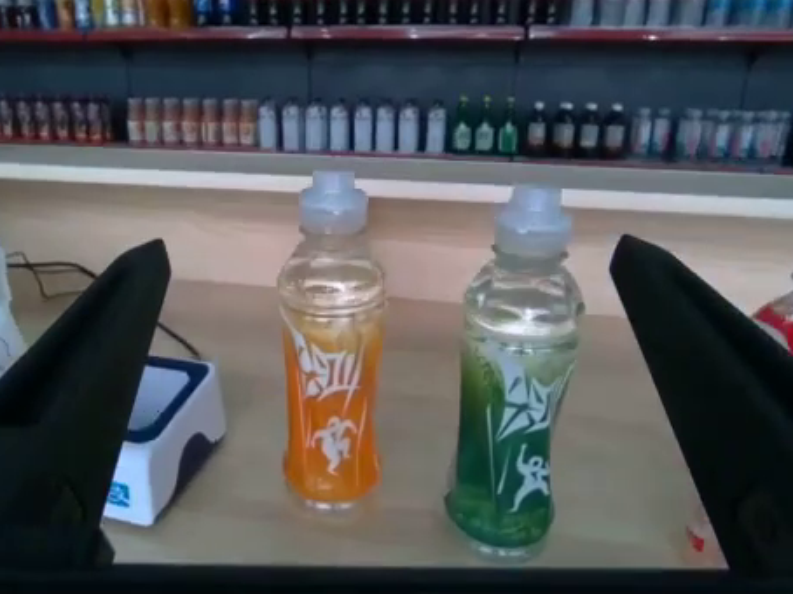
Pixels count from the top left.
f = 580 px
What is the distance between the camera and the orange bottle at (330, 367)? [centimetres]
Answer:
About 33.7 centimetres
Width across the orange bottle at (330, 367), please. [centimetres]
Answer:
About 5.8 centimetres
